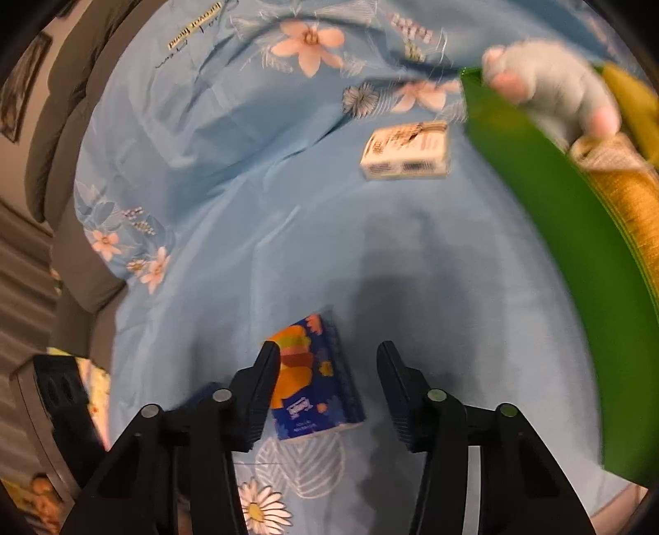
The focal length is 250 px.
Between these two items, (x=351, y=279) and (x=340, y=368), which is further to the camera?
(x=351, y=279)

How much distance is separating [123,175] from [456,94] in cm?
55.1

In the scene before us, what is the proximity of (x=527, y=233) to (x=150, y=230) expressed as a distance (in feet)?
2.042

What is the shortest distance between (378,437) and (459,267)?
11.8 centimetres

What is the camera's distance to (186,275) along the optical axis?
0.347 meters

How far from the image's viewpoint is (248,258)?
0.269 m

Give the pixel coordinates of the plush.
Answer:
(552, 82)

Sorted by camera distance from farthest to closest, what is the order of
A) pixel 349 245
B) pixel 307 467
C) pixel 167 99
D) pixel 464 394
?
1. pixel 167 99
2. pixel 349 245
3. pixel 307 467
4. pixel 464 394

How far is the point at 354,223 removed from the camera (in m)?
0.207

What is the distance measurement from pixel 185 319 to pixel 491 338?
33.5 centimetres

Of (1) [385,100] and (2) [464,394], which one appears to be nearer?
(2) [464,394]

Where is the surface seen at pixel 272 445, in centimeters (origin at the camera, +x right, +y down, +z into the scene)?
(-4.3, 12.7, 16.4)

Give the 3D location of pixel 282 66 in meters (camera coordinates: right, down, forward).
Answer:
(-0.056, -0.263, 0.223)

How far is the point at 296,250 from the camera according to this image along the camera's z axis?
23.1 cm

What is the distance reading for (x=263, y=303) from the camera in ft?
0.745

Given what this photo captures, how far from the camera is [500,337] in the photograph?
119 millimetres

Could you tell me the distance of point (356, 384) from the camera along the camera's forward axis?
6.03 inches

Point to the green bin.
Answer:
(577, 231)

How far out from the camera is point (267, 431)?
171 mm
